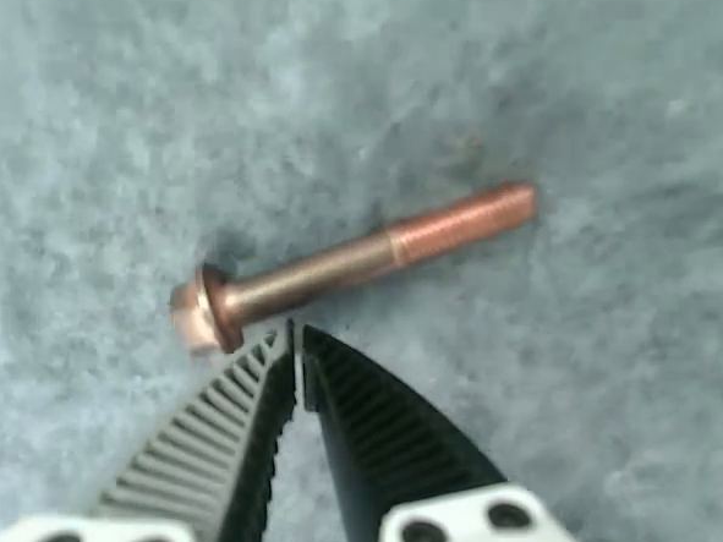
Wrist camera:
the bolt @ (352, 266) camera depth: 0.119 m
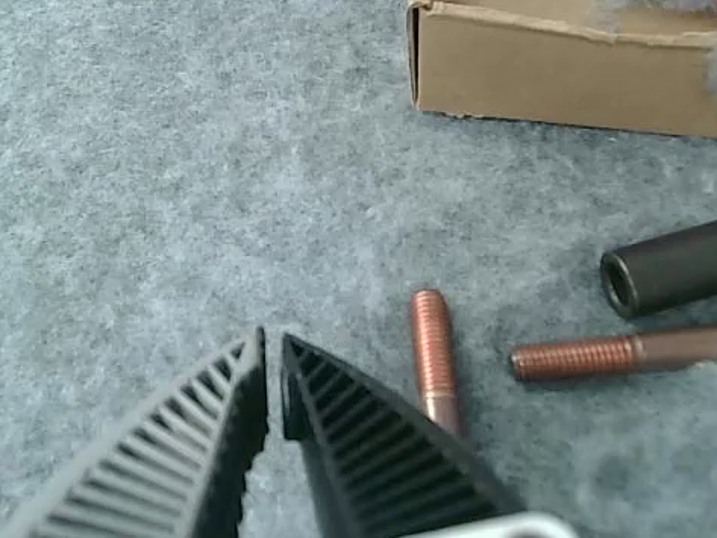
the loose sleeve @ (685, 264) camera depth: 0.159 m
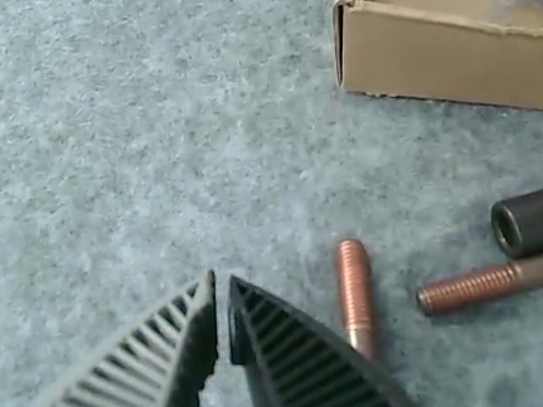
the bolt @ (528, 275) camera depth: 0.157 m
